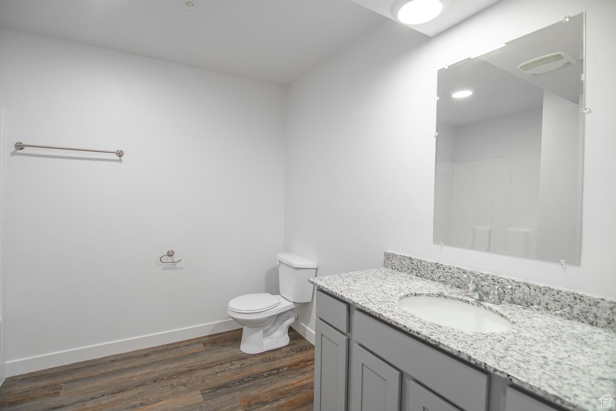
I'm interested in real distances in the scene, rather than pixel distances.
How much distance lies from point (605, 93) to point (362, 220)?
1.37 m

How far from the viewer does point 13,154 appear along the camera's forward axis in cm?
218

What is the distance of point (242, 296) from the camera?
2727mm

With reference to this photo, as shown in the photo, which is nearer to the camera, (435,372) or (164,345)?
(435,372)

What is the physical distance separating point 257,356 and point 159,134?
210 centimetres

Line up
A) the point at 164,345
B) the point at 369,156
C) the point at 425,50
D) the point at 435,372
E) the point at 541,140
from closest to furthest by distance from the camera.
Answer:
the point at 435,372 < the point at 541,140 < the point at 425,50 < the point at 369,156 < the point at 164,345

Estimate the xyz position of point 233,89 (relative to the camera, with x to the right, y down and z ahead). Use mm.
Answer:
(-742, -1149, 2965)

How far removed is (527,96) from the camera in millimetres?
1271

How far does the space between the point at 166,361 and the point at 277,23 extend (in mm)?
2695

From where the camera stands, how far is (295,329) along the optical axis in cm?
299

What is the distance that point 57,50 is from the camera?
2287 millimetres

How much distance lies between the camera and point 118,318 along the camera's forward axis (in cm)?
253

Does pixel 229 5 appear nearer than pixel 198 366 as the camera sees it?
Yes

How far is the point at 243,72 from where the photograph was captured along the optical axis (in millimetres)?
2861

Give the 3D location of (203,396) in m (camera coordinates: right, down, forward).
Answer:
(-0.69, 1.27, 1.99)

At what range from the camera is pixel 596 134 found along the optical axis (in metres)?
1.08

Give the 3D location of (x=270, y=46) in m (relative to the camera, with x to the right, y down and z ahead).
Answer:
(-0.29, -1.25, 2.35)

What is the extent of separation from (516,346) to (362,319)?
56 cm

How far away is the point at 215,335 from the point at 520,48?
10.2 ft

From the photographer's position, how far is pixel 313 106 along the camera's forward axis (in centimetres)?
273

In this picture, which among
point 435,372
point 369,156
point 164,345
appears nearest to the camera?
point 435,372

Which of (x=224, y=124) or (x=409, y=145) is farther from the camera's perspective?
(x=224, y=124)

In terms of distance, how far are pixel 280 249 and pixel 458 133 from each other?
87.4 inches
